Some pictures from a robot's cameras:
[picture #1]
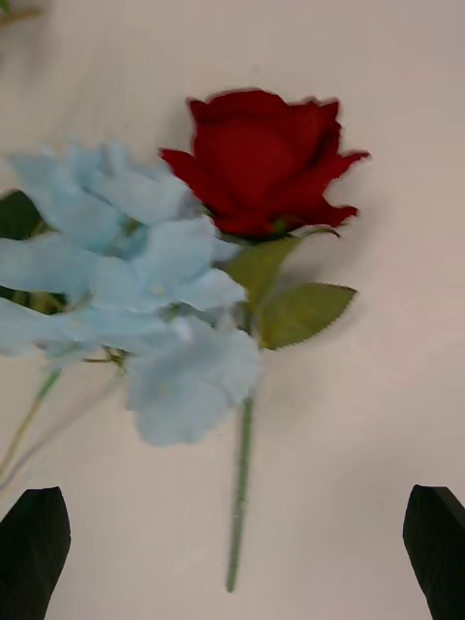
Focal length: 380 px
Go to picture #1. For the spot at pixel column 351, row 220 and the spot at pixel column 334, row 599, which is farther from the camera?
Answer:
Comparing how far the spot at pixel column 351, row 220 and the spot at pixel column 334, row 599 are from the camera, the farther is the spot at pixel column 334, row 599.
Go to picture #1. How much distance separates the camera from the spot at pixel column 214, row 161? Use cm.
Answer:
The image puts the spot at pixel column 214, row 161 at a depth of 15.3 centimetres.
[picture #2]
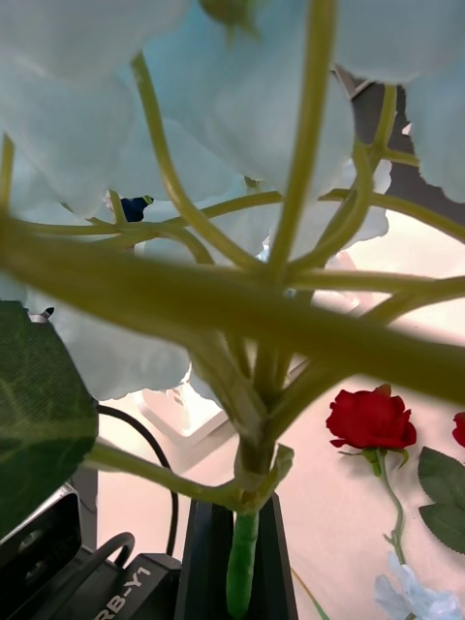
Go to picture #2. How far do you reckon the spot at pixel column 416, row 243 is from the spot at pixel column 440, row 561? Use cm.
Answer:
Taking depth into account, the spot at pixel column 416, row 243 and the spot at pixel column 440, row 561 are 43.5 centimetres apart.
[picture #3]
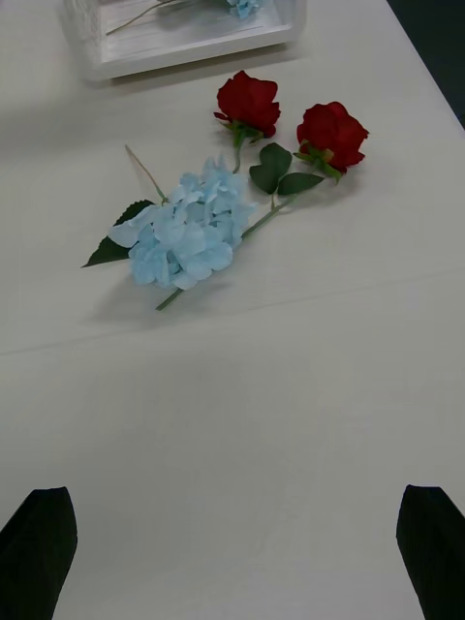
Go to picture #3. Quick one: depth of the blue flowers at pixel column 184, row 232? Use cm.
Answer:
The distance between the lens and the blue flowers at pixel column 184, row 232 is 39.4 centimetres.
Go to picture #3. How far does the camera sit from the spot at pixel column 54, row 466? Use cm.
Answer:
The spot at pixel column 54, row 466 appears at a camera distance of 38.4 centimetres.
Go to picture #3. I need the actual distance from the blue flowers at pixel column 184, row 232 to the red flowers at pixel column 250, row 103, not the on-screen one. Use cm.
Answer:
The estimated distance from the red flowers at pixel column 250, row 103 to the blue flowers at pixel column 184, row 232 is 23.6 centimetres.
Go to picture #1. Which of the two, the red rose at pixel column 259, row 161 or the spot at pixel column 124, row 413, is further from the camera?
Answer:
Between the red rose at pixel column 259, row 161 and the spot at pixel column 124, row 413, the more distant from the lens is the spot at pixel column 124, row 413.
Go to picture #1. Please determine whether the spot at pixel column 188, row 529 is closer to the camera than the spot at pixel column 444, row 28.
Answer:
no
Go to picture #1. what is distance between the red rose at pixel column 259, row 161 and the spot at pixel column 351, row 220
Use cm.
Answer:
The Euclidean distance from the red rose at pixel column 259, row 161 to the spot at pixel column 351, row 220 measures 8.2 centimetres.
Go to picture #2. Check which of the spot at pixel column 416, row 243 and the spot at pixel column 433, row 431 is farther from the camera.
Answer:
Of the spot at pixel column 416, row 243 and the spot at pixel column 433, row 431, the more distant from the viewpoint is the spot at pixel column 416, row 243.
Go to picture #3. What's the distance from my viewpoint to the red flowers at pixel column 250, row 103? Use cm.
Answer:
The red flowers at pixel column 250, row 103 are at a depth of 50.2 centimetres.
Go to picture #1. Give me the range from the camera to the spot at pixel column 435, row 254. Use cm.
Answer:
From where the picture was taken, the spot at pixel column 435, row 254 is about 20.9 centimetres away.
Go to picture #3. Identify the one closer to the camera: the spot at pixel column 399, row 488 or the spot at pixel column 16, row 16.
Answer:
Weighing the spot at pixel column 399, row 488 against the spot at pixel column 16, row 16 for camera distance, the nearer is the spot at pixel column 399, row 488.
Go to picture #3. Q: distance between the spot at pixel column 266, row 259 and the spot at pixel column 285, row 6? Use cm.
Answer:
The straight-line distance between the spot at pixel column 266, row 259 and the spot at pixel column 285, row 6 is 46.2 centimetres.
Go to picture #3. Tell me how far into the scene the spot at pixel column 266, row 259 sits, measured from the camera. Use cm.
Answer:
The range from the camera to the spot at pixel column 266, row 259 is 45.8 centimetres.
